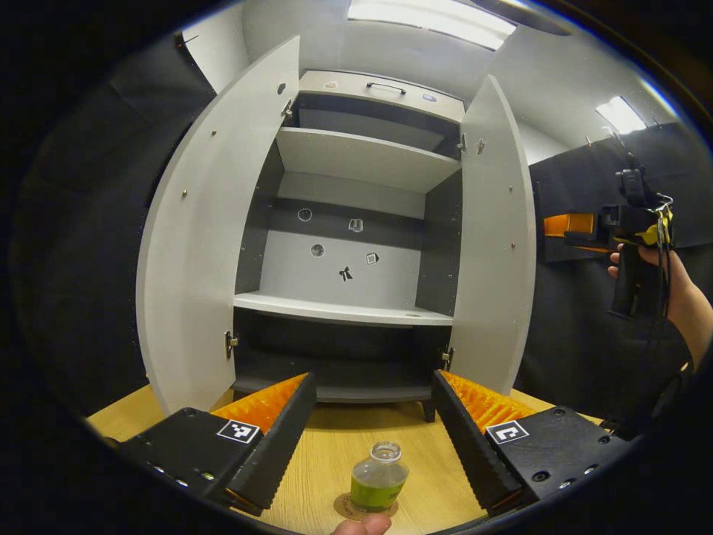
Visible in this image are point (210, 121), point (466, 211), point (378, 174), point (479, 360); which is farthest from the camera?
point (378, 174)

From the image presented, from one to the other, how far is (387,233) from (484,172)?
368 mm

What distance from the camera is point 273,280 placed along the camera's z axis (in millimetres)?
660

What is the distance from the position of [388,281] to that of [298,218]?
343 mm

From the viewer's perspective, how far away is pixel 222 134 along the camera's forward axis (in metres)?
0.214

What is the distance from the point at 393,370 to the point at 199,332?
49.5 centimetres

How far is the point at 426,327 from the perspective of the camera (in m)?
0.586

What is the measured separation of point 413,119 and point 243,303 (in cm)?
65.7

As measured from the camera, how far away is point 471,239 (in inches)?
17.24

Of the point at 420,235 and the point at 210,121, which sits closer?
the point at 210,121

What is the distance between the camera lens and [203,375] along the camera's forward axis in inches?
9.84

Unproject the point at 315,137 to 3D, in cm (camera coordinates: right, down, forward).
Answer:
(-10.3, -34.7, 47.6)

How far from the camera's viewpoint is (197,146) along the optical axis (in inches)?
6.77

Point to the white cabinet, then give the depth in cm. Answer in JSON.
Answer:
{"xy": [355, 186], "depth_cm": 69.3}

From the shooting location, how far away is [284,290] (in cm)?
66.4

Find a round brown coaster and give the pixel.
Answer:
[345,509]

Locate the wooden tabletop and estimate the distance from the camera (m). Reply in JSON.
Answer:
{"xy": [324, 445], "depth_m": 0.357}

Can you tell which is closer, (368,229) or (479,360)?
(479,360)

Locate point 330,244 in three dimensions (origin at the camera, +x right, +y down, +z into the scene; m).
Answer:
(-0.075, -0.077, 0.683)

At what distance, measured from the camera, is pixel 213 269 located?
293mm
